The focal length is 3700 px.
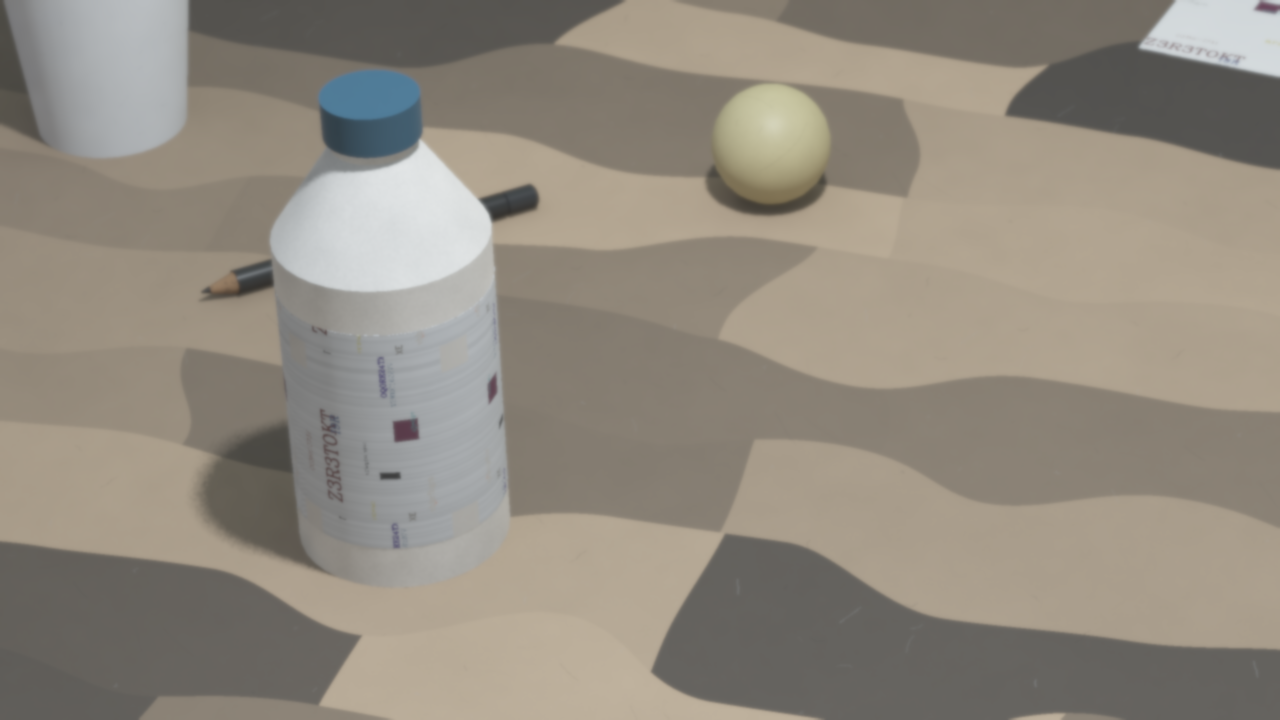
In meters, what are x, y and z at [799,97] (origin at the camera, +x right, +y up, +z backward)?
(0.057, 0.093, -1.315)

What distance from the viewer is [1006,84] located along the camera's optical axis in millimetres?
1400

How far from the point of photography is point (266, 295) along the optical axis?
129.2 centimetres

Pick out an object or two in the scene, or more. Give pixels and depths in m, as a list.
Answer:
- ball [771,143]: 1.304 m

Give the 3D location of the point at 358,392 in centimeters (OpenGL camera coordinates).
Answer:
(-8.4, -1.0, -110.8)

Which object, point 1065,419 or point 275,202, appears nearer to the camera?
point 1065,419

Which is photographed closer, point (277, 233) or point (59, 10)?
point (277, 233)

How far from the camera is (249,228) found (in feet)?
4.36

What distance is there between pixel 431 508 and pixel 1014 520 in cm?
18.5

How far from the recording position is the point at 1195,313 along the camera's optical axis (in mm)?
1263

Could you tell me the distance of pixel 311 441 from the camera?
1.13 metres

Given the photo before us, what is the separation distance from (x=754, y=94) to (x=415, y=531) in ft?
0.84

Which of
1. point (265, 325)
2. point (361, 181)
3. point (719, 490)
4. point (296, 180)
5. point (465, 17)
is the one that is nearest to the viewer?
point (361, 181)

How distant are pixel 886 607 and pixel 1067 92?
0.33 metres

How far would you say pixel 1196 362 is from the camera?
48.72 inches

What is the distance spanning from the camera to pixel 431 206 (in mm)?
1094

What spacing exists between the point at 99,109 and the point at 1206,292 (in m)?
0.41

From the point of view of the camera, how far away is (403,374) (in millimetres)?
1104
